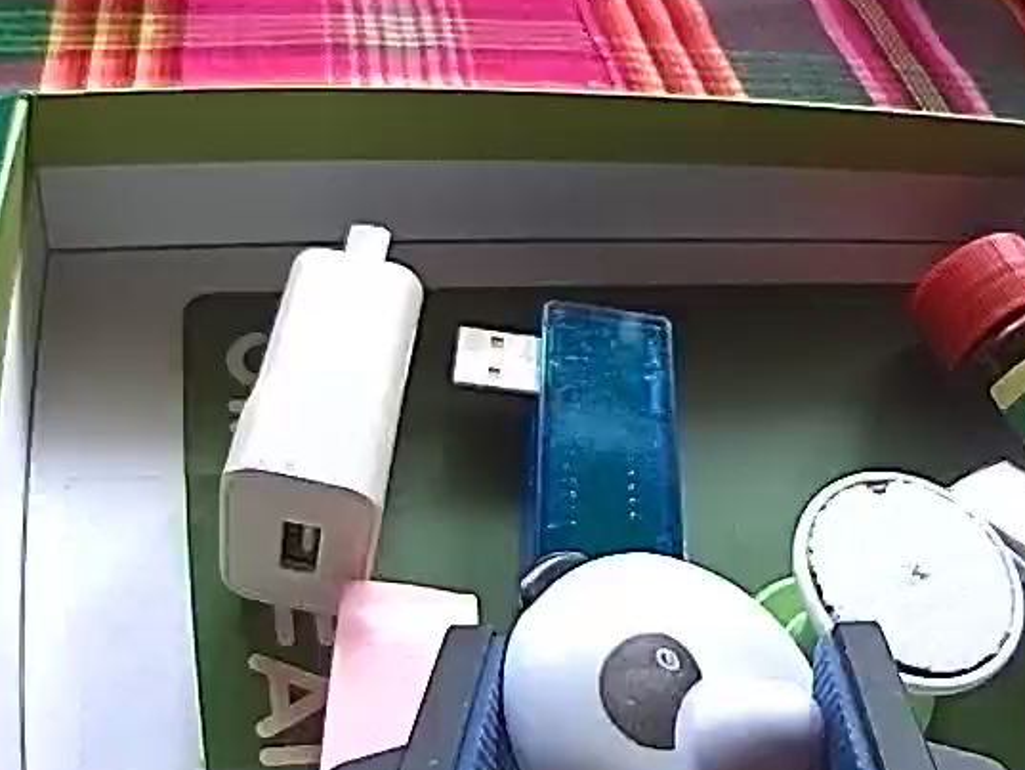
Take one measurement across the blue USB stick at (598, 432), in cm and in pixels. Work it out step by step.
Physical size ~ 2.2 cm
Edge pixels: (530, 435), (677, 429)
Size in pixels = sqrt((677 - 530)**2 + (435 - 429)**2) = 147 px
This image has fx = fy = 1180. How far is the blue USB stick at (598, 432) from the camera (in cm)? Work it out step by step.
Depth = focal length * physical size / size in pixels = 1180 * 2.2 / 147 = 17.7 cm
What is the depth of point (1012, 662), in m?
0.189
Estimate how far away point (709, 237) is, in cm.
22.7
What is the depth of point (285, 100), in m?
0.182
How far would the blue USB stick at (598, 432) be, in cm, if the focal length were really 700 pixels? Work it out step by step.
Depth = focal length * physical size / size in pixels = 700 * 2.2 / 147 = 10.5 cm
